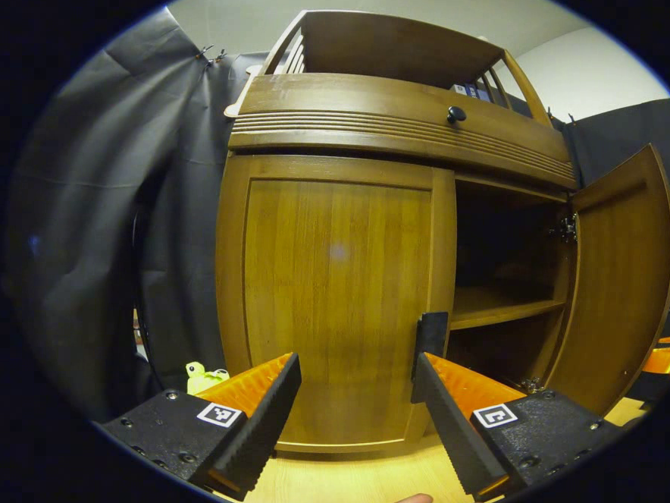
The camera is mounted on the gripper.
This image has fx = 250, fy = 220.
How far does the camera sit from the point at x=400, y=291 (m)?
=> Somewhere near 0.25 m.
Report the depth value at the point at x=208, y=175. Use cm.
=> The camera is 57 cm from the point at x=208, y=175.
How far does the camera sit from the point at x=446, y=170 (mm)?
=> 256 mm from the camera.
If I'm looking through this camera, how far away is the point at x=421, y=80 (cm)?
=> Roughly 58 cm from the viewpoint.
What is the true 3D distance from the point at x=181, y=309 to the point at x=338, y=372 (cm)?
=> roughly 52 cm
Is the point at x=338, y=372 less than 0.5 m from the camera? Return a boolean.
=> true
